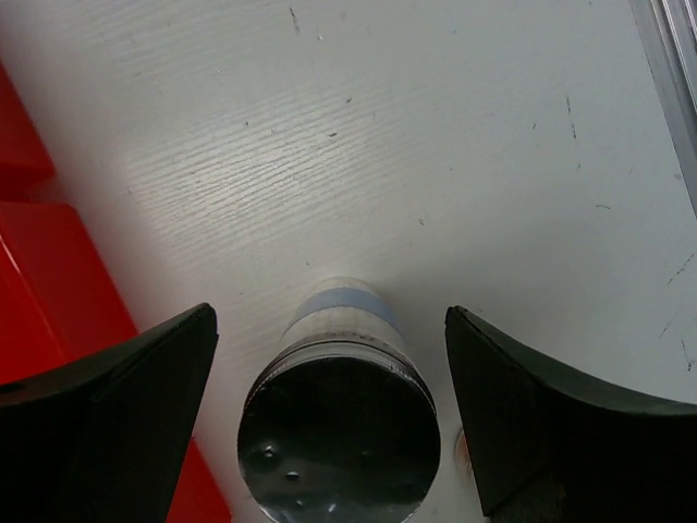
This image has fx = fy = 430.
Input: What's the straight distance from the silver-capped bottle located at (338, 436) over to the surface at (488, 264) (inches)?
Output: 7.0 in
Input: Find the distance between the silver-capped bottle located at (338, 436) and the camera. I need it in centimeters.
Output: 11.4 cm
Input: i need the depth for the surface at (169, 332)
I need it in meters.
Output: 0.113 m
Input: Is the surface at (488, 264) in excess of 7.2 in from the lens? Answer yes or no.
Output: Yes
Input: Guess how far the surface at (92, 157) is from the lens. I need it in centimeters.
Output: 25.1 cm
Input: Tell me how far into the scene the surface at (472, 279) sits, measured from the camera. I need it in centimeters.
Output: 26.2 cm
